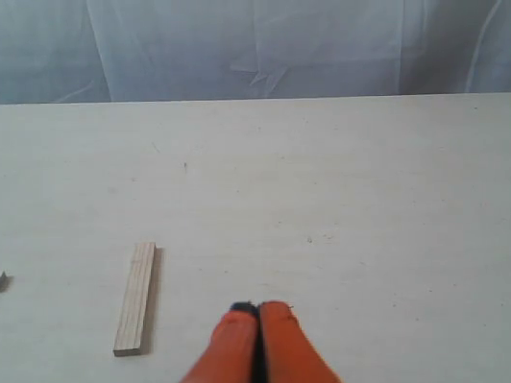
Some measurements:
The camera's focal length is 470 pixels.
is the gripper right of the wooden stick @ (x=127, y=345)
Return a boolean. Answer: true
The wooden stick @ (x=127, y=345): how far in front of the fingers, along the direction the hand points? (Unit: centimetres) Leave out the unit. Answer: 16.8
